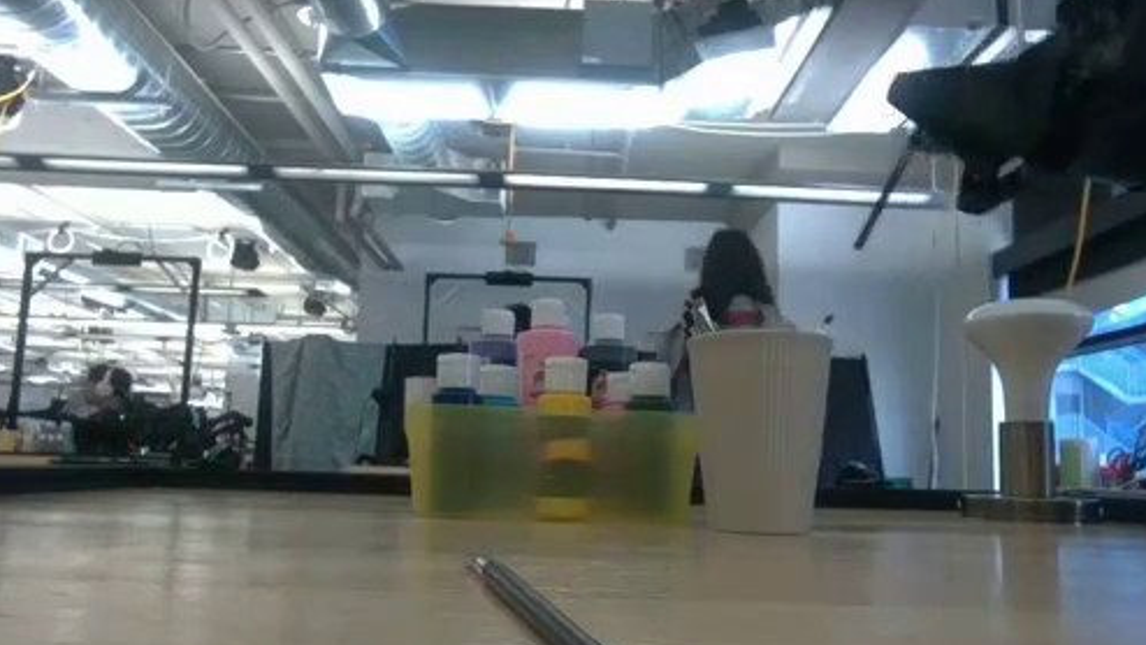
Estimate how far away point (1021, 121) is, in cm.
38.3
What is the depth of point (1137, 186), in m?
0.400
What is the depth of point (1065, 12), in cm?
42.6
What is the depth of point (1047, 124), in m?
0.374
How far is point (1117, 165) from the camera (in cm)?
38.8
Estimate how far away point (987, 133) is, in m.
0.393
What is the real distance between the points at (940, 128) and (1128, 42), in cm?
10.6
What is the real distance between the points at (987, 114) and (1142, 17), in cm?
8.1
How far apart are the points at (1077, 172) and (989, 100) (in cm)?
6.2
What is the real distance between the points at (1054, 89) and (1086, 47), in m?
0.070
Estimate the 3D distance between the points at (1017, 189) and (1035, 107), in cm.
9.6
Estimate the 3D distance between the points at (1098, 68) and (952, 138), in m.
0.077
